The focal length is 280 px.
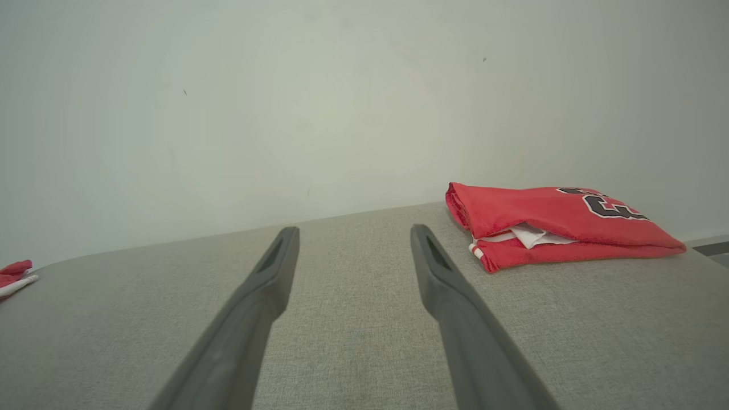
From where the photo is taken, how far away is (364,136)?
56.4 centimetres

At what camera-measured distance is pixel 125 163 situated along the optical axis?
602 millimetres

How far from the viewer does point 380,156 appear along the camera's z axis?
22.84 inches

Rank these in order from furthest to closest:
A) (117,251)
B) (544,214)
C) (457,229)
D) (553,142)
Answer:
1. (553,142)
2. (117,251)
3. (457,229)
4. (544,214)

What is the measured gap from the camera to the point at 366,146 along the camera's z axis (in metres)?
0.572

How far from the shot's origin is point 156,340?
26.4 cm

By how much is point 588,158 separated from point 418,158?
352mm

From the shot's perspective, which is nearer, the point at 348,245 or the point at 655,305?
the point at 655,305

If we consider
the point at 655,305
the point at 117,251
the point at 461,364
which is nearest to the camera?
the point at 461,364

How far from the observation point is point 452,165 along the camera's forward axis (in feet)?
1.915

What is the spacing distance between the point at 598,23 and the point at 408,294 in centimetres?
59.8

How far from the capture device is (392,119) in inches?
21.62

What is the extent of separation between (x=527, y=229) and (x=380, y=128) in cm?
36.0

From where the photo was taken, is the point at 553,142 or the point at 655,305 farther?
the point at 553,142

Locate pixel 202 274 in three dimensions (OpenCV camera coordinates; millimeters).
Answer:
(-209, 64, 357)

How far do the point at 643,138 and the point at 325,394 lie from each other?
751mm

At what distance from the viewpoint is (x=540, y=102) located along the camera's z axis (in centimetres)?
52.7

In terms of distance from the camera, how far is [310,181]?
0.608 metres

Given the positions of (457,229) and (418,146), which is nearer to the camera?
(457,229)

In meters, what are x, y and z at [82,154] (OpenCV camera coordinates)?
(-0.629, -0.156, 0.596)

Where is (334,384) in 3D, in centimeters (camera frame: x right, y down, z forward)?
(-2.2, 11.7, 20.1)

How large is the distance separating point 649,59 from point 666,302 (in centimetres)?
53.7

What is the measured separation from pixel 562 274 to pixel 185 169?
693 mm
